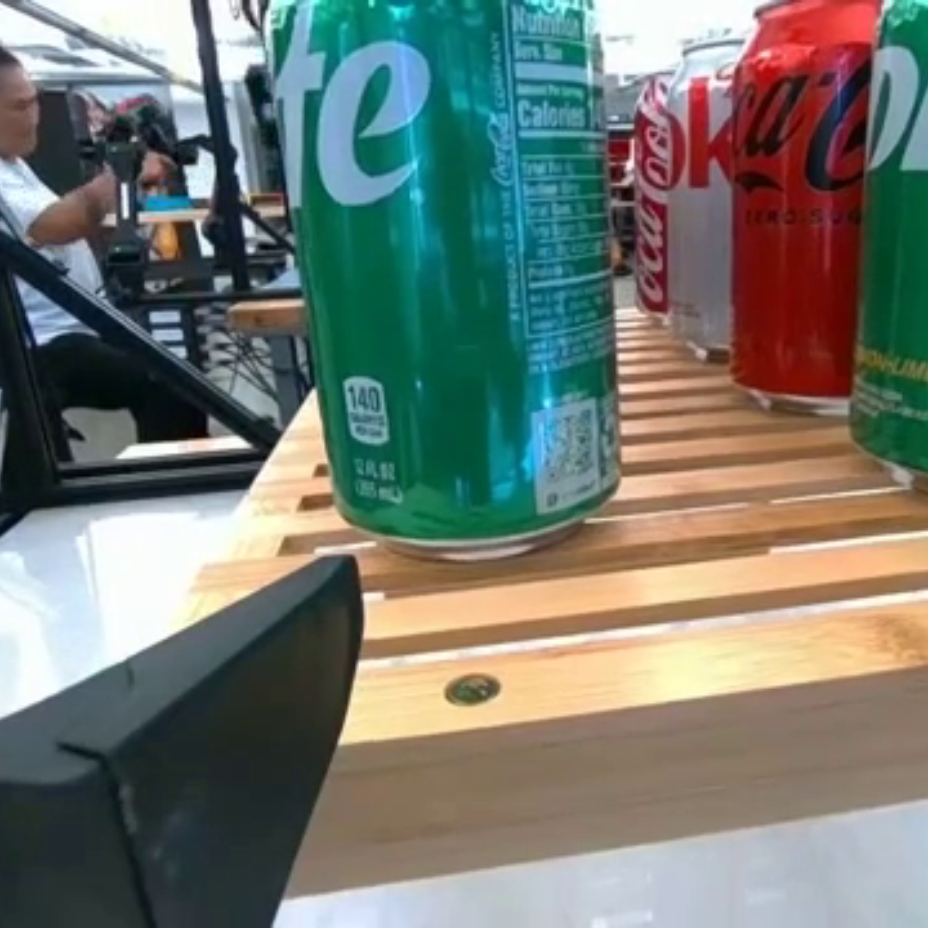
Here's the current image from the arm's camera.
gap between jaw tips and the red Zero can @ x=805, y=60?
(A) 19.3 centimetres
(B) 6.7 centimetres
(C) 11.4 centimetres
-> A
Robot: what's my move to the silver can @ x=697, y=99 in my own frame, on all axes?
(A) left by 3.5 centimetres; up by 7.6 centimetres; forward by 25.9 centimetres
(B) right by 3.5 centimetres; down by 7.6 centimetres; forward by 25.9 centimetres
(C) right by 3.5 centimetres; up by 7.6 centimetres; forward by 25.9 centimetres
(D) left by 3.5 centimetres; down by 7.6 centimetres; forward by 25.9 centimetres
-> C
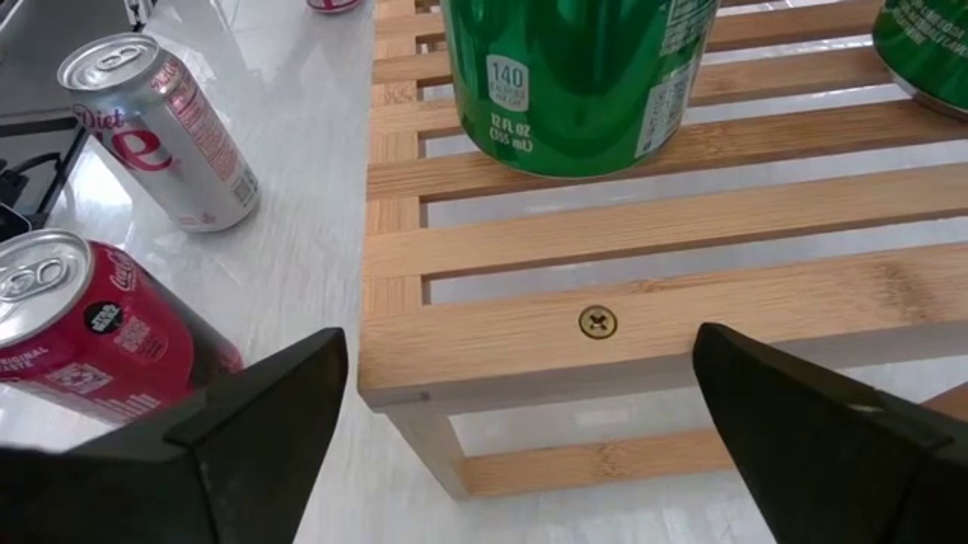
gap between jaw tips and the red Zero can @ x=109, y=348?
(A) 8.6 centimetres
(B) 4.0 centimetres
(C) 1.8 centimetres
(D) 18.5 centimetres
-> D
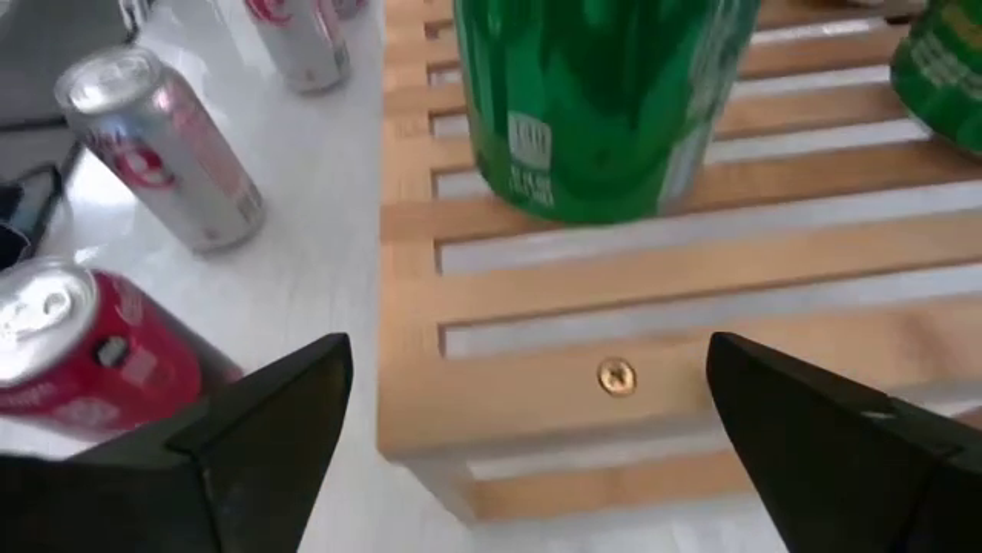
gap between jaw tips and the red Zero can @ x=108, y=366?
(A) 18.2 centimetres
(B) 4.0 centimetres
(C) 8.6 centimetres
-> A
